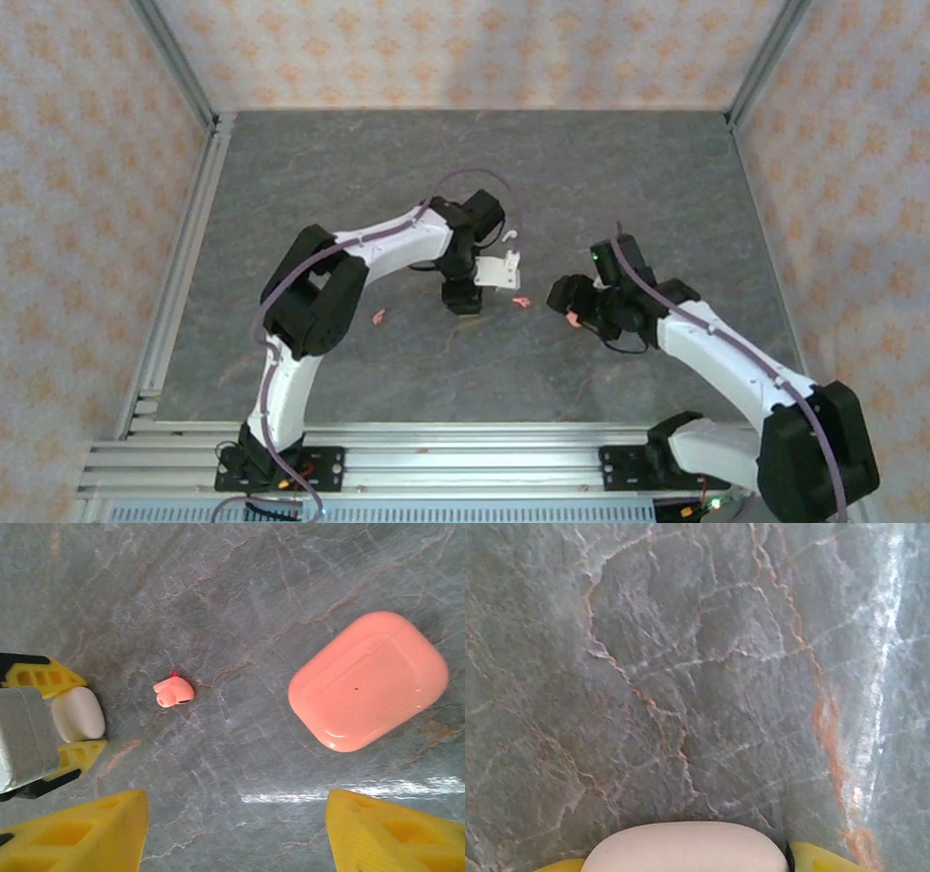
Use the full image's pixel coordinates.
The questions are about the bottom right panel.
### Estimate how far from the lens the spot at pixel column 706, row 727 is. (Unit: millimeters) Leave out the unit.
88

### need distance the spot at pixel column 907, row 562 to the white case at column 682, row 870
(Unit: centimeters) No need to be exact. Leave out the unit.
7

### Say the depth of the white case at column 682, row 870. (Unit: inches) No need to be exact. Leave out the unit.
3

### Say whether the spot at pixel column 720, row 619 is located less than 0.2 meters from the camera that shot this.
Yes.

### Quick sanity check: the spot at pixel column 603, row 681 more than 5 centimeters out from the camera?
Yes.

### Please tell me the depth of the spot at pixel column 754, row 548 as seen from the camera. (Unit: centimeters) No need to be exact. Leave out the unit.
8

